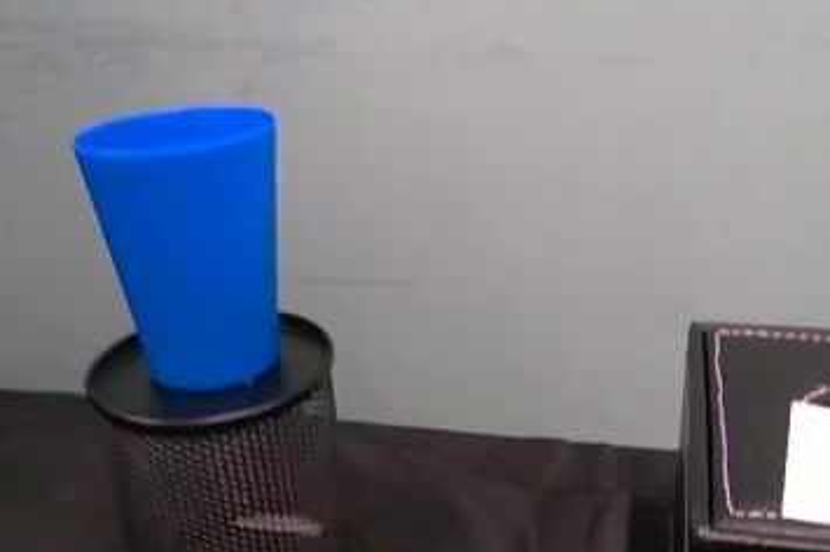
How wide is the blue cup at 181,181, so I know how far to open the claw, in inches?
2.0

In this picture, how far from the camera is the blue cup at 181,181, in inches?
10.3

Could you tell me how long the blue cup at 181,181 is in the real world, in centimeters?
9.4

